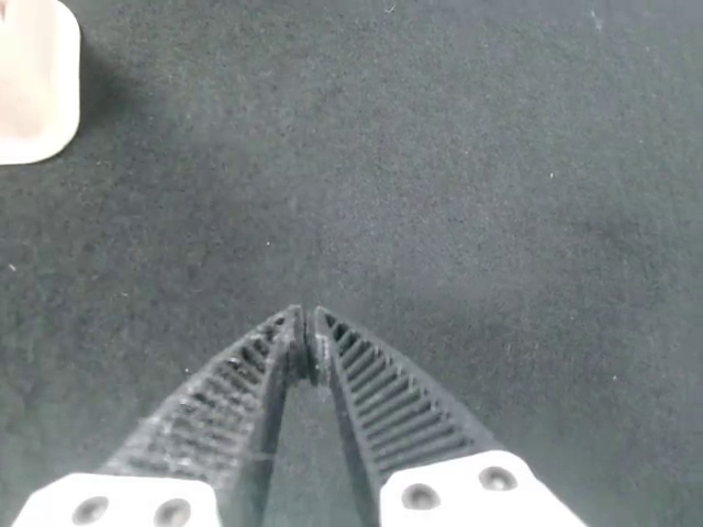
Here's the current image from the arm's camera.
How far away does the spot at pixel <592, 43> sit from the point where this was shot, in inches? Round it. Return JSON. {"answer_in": 9}
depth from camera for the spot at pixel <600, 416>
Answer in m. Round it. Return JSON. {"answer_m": 0.18}
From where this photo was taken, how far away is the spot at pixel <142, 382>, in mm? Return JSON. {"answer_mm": 168}
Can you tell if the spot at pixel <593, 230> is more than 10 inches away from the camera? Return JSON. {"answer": false}
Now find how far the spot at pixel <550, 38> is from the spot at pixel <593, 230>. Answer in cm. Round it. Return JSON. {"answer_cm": 9}
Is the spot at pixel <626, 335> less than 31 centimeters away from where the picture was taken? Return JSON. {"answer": true}
